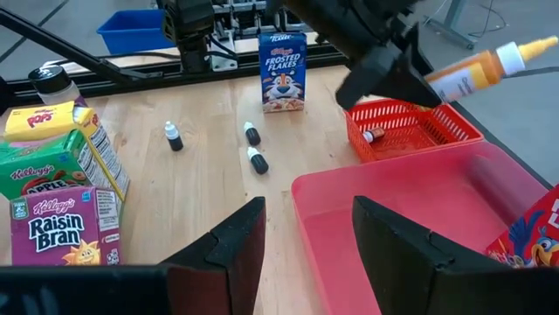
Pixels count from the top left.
Prompt: Which gripper side, left or right, should face the bottle at [476, 73] for a sideways push, as the camera sees it?
Response: right

Prompt: Would tapping the red tray at [460, 188] from the left move it closer to the middle of the image?
Response: no

